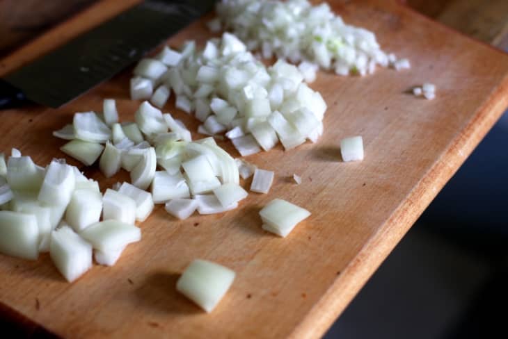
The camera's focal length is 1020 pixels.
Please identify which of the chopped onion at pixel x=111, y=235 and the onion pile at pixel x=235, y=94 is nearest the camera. the chopped onion
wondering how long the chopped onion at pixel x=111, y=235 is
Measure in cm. roughly 2.8 cm
